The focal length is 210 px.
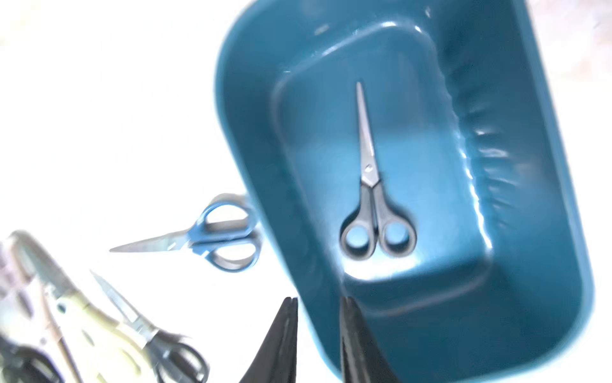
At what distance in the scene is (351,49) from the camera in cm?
16.8

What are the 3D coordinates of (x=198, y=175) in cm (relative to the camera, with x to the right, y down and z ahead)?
(-11.1, -1.1, 20.5)

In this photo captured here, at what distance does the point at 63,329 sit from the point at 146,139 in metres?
0.25

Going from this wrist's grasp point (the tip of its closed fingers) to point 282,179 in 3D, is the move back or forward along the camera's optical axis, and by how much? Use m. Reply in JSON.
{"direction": "forward", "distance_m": 0.077}

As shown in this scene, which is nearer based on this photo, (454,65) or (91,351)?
(454,65)

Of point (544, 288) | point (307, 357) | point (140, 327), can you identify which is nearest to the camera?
point (544, 288)

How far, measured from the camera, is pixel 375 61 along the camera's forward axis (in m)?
0.17

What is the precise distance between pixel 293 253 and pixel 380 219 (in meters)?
0.08

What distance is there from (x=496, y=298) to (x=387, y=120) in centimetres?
15.1

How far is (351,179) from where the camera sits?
18.2 centimetres

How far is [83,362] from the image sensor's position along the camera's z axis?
26.5 centimetres

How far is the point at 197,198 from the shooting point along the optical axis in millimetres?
210

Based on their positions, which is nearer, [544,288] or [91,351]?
[544,288]

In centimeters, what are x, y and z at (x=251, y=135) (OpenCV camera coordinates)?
(-4.3, -3.3, 14.7)

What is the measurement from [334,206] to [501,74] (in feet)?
0.44

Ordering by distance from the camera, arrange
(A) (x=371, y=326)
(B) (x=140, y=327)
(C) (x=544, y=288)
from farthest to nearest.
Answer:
(B) (x=140, y=327) → (A) (x=371, y=326) → (C) (x=544, y=288)

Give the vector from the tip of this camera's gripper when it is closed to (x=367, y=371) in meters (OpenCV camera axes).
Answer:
(0.014, -0.003, -0.036)

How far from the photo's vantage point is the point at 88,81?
0.20 metres

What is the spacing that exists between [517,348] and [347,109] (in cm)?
18.8

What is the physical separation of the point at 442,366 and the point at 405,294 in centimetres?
5.1

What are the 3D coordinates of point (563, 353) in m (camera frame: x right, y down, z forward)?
(0.143, 0.090, 0.123)

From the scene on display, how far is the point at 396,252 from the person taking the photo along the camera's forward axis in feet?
0.60

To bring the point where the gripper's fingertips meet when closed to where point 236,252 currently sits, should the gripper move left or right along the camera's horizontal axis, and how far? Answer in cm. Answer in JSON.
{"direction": "left", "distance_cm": 7.8}

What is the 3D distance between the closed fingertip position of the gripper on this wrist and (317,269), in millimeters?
80

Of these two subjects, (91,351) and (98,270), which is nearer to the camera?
(98,270)

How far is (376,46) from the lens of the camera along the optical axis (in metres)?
0.17

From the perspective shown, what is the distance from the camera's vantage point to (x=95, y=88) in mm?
202
